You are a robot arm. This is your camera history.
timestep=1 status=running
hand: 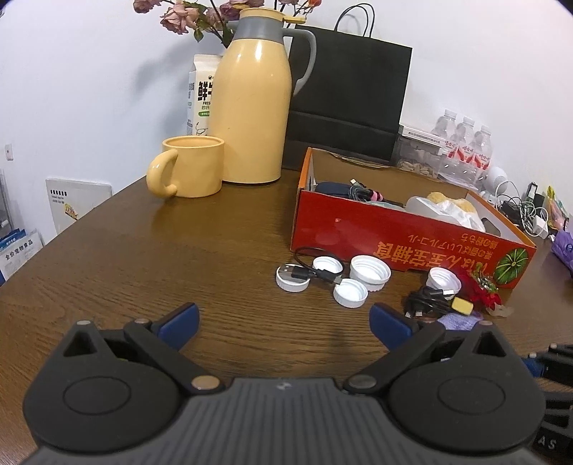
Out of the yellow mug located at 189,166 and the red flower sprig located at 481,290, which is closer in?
red flower sprig
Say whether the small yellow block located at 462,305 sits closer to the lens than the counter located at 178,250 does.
yes
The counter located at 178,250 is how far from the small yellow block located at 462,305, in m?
0.28
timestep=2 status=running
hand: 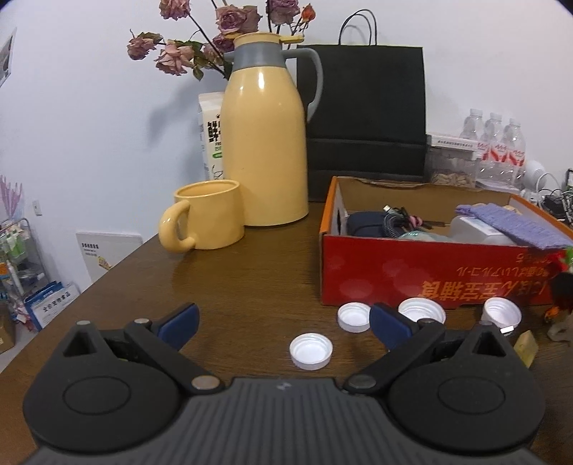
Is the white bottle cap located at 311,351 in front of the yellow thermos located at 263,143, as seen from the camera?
yes
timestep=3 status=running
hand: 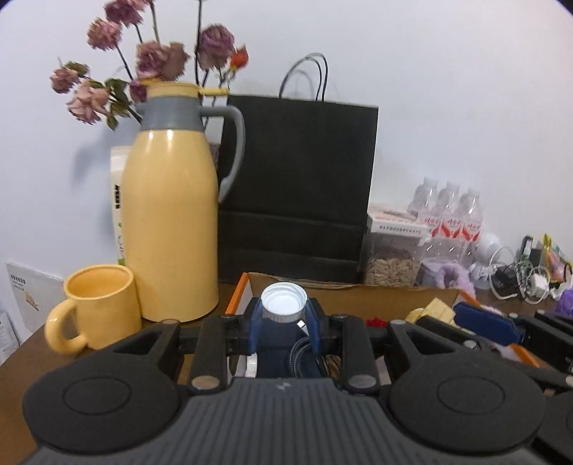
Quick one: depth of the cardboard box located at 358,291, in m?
0.35
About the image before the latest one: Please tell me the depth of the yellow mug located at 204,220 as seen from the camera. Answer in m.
0.33
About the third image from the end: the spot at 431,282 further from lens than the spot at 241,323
yes
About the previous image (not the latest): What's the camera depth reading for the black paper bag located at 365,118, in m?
0.45
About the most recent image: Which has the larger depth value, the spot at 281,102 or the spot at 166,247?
spot at 281,102
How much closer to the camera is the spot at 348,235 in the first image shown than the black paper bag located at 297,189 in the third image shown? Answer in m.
0.17
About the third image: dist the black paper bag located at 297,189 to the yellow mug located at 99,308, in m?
0.33
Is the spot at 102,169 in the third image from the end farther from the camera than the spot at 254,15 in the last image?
yes
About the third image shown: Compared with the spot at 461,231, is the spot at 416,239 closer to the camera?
yes
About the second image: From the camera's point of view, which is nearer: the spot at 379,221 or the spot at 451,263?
spot at 451,263
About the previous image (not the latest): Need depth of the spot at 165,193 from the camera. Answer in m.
0.73
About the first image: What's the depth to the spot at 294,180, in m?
0.49
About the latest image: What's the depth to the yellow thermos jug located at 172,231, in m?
0.30
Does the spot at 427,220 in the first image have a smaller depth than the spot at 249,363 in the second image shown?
no
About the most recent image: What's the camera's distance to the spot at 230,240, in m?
0.45
